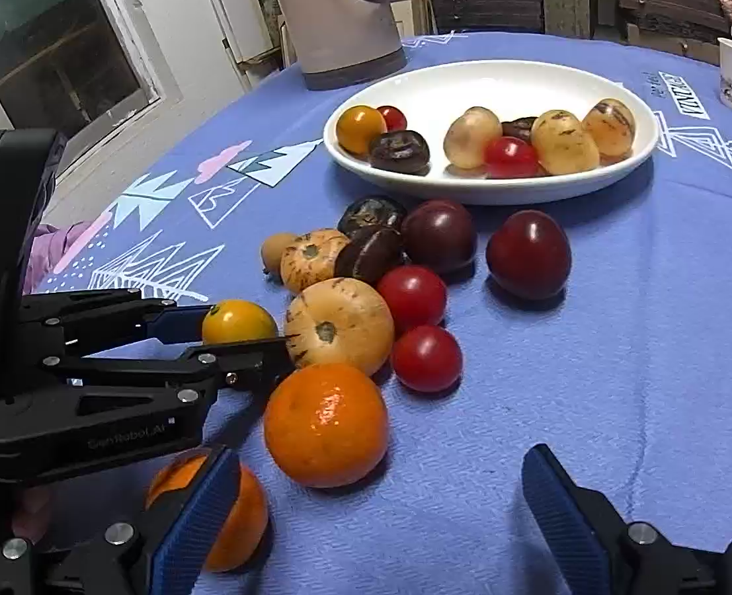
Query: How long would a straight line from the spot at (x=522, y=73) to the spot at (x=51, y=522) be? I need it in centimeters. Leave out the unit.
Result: 52.6
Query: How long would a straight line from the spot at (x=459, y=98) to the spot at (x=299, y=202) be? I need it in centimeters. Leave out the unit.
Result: 19.5
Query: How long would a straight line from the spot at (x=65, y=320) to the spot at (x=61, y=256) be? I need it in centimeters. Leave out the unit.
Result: 77.9
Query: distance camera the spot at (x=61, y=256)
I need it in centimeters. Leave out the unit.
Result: 70.5
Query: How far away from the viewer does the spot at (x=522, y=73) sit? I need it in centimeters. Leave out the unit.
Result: 34.2
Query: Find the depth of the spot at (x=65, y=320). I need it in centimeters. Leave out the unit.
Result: 14.7
